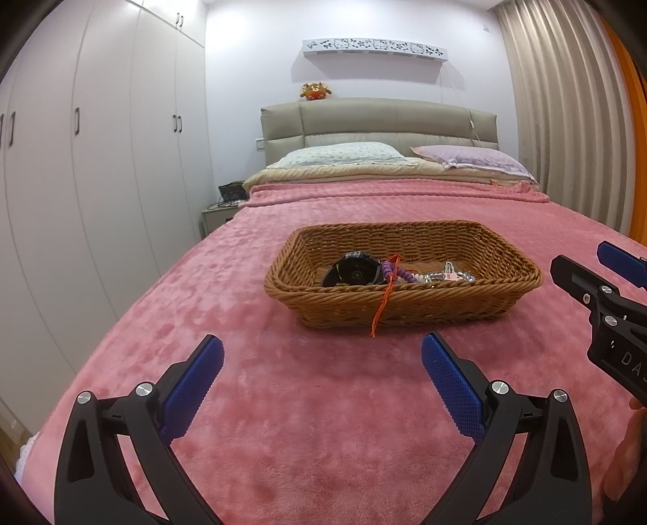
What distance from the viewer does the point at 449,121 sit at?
1482mm

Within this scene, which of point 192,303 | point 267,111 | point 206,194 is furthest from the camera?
point 206,194

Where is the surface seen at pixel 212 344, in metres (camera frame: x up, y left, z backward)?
(-0.034, 0.049, -0.098)

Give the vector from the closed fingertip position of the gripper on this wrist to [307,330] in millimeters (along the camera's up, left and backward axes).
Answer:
(-29, 16, -117)

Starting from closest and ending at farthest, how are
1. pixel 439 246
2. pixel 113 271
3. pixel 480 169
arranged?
pixel 439 246 < pixel 113 271 < pixel 480 169

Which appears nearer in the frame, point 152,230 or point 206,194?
point 152,230

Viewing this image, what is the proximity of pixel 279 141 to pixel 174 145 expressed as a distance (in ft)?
2.407

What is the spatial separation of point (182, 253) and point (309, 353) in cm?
151.2

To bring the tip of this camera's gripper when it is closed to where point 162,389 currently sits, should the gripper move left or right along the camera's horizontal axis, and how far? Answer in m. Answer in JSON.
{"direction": "left", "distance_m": 0.054}

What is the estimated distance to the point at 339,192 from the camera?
978mm

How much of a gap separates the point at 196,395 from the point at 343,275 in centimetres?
21.5

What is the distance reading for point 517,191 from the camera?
1.038m

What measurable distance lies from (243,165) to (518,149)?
8.462 feet

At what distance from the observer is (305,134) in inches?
61.73

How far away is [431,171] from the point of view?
1.108 metres

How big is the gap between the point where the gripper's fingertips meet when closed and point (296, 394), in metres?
0.080

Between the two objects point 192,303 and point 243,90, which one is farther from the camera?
point 243,90

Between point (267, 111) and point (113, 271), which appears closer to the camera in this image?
point (113, 271)

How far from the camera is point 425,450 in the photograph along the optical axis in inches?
4.68

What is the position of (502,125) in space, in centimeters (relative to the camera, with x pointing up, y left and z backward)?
(132.4, -167.6, -158.7)

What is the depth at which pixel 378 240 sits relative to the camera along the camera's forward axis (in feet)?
1.167

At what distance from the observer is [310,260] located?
0.356m

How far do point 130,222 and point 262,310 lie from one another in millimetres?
1123

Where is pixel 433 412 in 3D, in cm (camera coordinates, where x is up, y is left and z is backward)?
(-10.5, -7.9, -14.5)

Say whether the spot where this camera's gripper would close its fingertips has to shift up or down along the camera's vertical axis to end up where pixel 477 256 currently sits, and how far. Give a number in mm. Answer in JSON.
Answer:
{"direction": "up", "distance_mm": 51}

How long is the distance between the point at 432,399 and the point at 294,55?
2.227 meters

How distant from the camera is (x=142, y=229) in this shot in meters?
1.034
